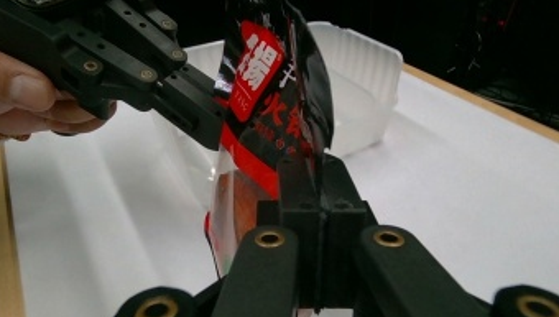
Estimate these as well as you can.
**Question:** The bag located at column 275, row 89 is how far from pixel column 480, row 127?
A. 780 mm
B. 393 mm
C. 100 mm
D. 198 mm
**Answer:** B

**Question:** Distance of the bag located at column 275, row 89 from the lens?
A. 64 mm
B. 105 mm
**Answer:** B

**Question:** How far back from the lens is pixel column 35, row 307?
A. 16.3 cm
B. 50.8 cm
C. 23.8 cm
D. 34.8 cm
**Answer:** C

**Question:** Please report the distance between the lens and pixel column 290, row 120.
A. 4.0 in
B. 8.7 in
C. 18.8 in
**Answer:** A

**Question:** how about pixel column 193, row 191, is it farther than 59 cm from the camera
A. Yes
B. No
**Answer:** B

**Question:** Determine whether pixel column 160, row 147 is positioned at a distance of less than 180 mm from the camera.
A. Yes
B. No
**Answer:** B

